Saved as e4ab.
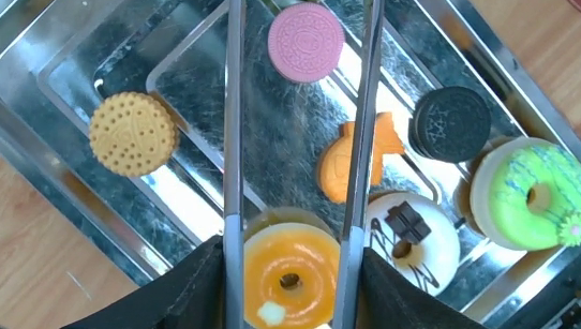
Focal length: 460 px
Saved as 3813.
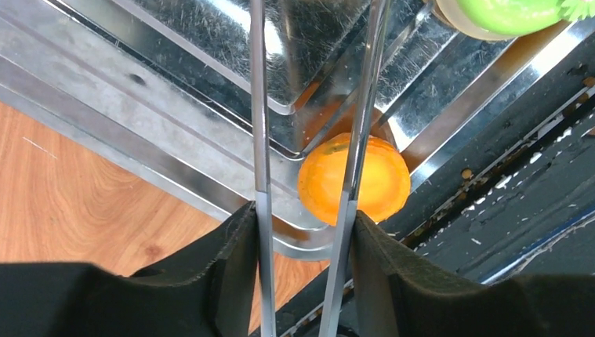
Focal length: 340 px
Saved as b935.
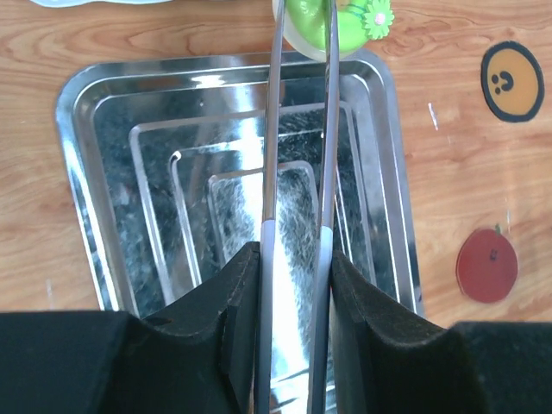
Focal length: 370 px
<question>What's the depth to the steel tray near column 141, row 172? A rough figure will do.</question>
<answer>Roughly 27 cm</answer>
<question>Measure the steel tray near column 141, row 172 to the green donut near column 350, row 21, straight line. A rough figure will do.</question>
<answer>Roughly 17 cm</answer>
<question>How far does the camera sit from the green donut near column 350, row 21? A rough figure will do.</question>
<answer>Roughly 20 cm</answer>
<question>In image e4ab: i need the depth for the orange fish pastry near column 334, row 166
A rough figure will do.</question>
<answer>Roughly 27 cm</answer>
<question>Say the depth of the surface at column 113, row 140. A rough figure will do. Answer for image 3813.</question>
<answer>Roughly 21 cm</answer>
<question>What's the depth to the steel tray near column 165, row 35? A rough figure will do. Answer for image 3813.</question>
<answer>Roughly 18 cm</answer>
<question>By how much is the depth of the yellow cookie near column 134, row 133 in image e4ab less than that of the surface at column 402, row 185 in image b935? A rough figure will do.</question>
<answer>6 cm</answer>
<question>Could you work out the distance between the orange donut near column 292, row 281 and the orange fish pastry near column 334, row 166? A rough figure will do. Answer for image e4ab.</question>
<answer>Roughly 7 cm</answer>
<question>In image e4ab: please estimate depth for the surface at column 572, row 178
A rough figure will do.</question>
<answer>Roughly 26 cm</answer>
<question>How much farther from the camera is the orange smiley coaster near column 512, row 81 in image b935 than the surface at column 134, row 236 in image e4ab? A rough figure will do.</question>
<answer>9 cm</answer>
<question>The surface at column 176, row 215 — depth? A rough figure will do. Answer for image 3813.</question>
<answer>Roughly 25 cm</answer>
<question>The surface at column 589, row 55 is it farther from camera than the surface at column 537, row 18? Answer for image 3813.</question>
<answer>Yes</answer>
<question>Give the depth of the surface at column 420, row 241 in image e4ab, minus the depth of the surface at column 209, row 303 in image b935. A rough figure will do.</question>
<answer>17 cm</answer>
